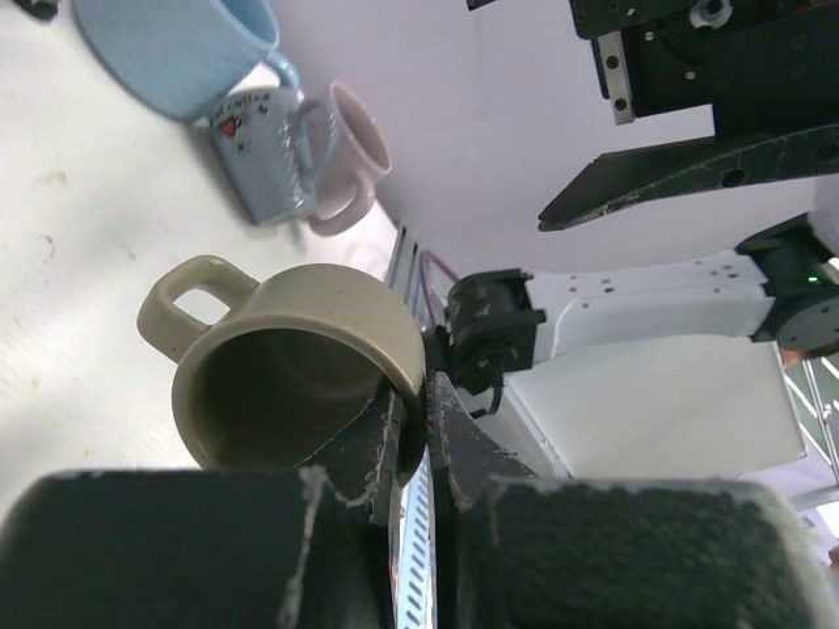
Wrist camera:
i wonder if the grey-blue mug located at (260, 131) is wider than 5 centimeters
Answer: yep
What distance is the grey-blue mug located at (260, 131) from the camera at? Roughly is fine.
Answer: Somewhere near 0.36 meters.
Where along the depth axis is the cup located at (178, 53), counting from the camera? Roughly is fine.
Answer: Around 0.32 meters.
